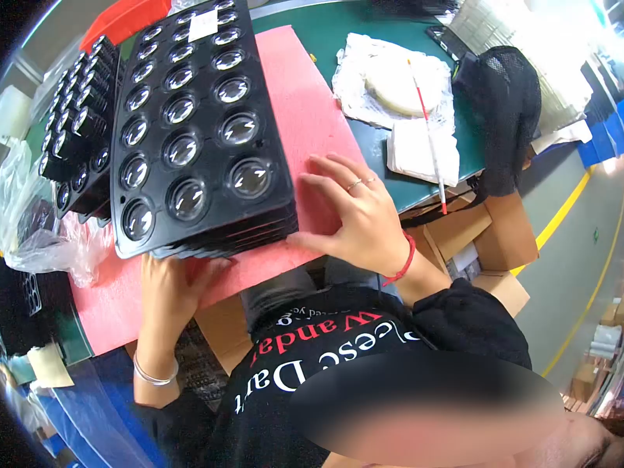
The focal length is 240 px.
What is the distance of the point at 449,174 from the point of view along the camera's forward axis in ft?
0.914

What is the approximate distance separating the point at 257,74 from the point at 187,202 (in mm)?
75

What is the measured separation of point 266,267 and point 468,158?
34.1 cm

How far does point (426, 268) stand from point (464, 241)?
27.30 inches

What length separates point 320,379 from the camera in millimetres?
223

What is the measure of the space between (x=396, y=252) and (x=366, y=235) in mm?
40

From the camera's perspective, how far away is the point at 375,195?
23.8 cm

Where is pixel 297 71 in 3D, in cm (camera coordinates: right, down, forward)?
(-2.6, -23.1, 28.4)

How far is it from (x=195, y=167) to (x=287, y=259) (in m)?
0.180

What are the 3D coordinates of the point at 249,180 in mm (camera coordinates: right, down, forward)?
(-28, -24, 103)

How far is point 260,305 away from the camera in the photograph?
1.731 ft

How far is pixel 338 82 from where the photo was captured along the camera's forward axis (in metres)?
0.294

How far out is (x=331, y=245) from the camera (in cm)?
24.5

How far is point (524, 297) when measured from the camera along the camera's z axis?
647 millimetres

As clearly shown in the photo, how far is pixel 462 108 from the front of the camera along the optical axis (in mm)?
290

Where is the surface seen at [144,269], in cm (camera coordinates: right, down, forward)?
(-18.0, 3.8, 20.9)

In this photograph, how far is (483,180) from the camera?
326mm
